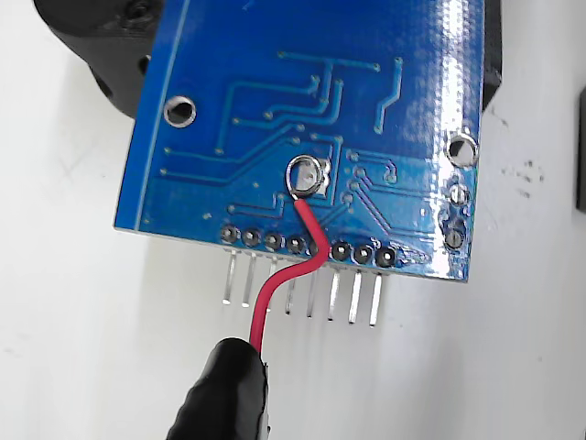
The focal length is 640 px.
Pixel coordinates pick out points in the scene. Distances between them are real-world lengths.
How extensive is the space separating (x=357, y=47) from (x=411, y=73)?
0.051 ft

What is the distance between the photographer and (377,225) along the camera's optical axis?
0.150 metres

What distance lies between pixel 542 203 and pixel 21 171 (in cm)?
21.5

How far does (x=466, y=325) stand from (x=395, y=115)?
0.332 feet

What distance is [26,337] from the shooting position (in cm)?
23.0

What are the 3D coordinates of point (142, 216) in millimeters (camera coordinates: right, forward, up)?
(-41, 152, 1)

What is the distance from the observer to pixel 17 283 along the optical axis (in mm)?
234

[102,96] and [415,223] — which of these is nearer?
[415,223]

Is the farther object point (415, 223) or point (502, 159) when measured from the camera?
point (502, 159)

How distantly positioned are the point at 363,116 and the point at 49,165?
0.151 metres

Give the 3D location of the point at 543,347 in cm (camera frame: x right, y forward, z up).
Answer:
(8.9, 22.0, -4.8)

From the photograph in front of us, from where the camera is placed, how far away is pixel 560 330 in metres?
0.221

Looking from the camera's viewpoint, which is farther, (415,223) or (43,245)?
(43,245)

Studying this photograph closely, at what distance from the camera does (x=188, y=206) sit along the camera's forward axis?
0.499 feet

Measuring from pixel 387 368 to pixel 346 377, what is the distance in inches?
0.60

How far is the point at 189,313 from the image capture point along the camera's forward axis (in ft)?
0.752

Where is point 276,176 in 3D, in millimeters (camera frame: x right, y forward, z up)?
(-8, 153, 11)

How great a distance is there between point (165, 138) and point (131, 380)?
0.111 metres

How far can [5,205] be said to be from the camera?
24.1 cm

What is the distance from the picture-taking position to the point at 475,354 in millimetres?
221

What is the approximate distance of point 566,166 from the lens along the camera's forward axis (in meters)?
0.234
